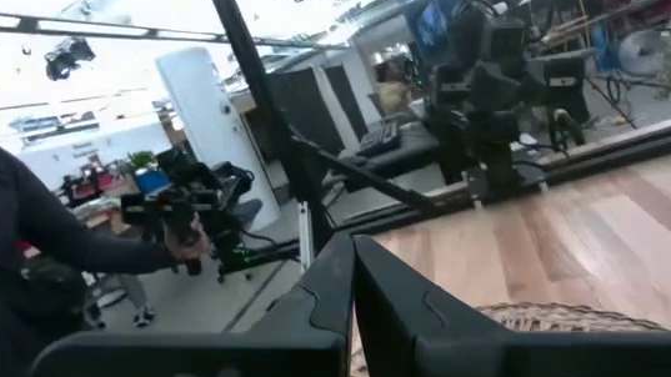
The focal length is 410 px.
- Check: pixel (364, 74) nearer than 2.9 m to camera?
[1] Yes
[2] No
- 2
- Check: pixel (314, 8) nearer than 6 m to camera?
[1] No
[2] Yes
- 2
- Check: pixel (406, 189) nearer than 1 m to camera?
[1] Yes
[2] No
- 1
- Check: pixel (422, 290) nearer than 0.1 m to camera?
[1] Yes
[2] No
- 1
